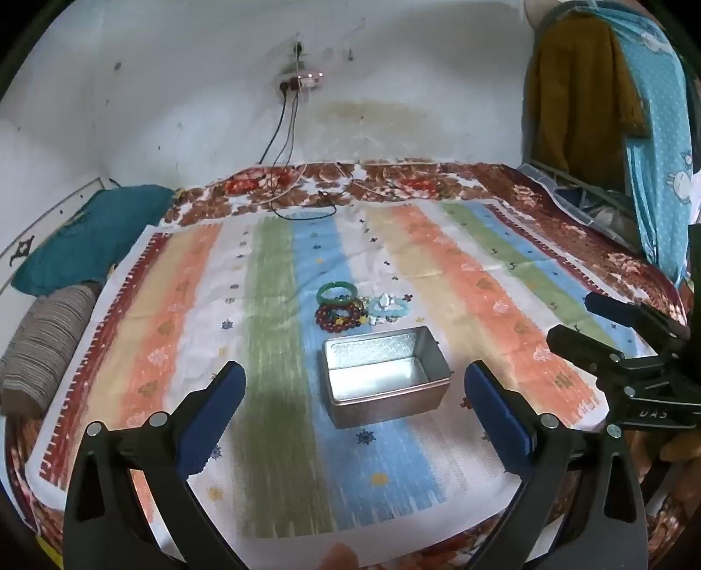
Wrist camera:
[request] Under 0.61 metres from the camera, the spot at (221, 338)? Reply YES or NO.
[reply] YES.
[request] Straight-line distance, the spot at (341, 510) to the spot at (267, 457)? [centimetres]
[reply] Estimated: 10.5 centimetres.
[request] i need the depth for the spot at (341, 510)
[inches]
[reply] Roughly 8.2 inches.
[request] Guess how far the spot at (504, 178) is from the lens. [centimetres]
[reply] Around 104.3 centimetres.
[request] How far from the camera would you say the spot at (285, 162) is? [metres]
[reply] It's 0.997 metres away.
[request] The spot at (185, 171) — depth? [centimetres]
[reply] The camera is 89.5 centimetres from the spot at (185, 171).
